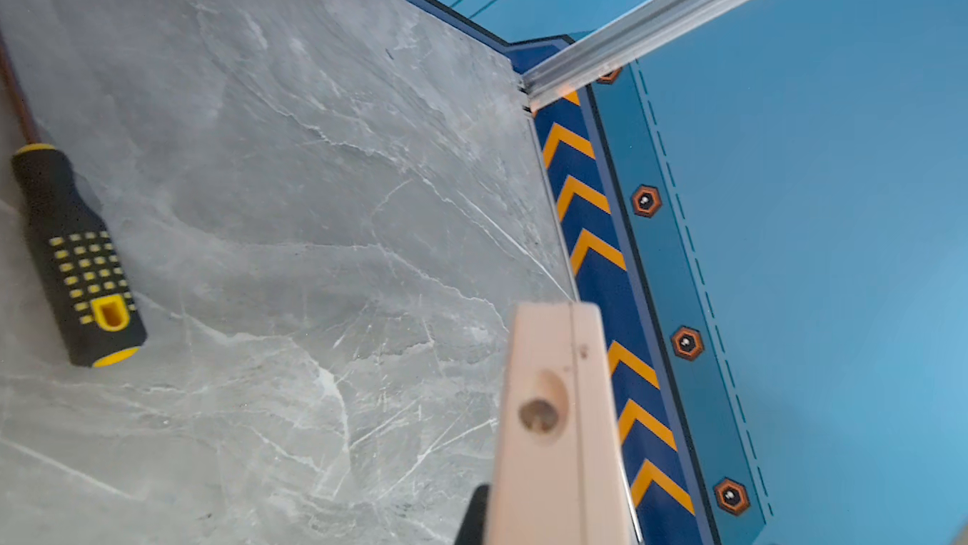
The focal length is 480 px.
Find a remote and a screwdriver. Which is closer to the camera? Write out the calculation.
Remote: pixel (558, 486), depth ~ 6.6 cm
Screwdriver: pixel (69, 255), depth ~ 20.4 cm
Compare the depths: 6.6 < 20.4
Answer: remote
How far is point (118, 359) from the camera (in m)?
0.215
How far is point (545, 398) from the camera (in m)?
0.078
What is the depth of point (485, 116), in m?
0.582
